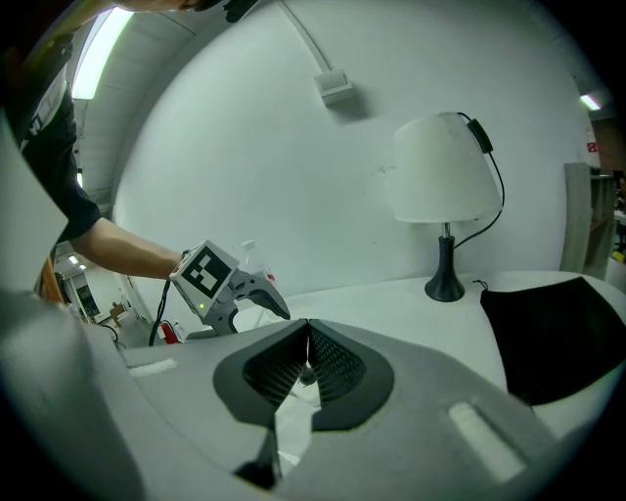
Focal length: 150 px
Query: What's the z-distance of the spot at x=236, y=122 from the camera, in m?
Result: 0.392 metres.
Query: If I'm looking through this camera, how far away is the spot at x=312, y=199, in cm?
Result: 40.4 centimetres.
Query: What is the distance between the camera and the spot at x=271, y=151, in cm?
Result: 39.4 centimetres.
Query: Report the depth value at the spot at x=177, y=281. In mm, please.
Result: 136 millimetres.
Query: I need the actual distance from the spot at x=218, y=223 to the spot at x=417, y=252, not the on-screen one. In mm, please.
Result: 690 millimetres.
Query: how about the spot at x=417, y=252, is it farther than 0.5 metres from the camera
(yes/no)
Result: No.
